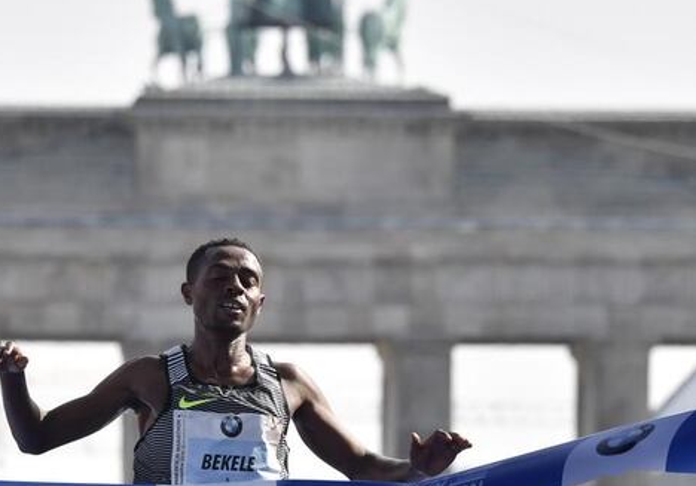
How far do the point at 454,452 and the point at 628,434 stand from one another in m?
0.74

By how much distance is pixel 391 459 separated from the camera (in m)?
15.8

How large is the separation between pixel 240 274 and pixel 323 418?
600mm

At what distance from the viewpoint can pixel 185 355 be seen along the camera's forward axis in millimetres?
15396

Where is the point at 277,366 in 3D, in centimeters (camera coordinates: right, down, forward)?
(-18, 32, 1549)

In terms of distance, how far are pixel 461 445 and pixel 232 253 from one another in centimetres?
74

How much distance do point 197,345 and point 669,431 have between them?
4.15 feet

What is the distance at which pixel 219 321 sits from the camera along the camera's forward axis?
15.1 m

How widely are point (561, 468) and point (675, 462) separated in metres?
0.31

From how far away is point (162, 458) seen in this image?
599 inches

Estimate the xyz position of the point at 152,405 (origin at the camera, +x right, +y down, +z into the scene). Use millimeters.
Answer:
(-493, 408, 15212)

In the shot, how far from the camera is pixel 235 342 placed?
15.2 m

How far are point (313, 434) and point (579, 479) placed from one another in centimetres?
69

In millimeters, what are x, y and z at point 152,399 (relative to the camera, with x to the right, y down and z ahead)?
(-493, 394, 15225)

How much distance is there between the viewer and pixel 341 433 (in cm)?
1547

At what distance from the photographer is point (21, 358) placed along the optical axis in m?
14.8

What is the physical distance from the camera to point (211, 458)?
15162 mm

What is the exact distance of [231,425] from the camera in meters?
15.2
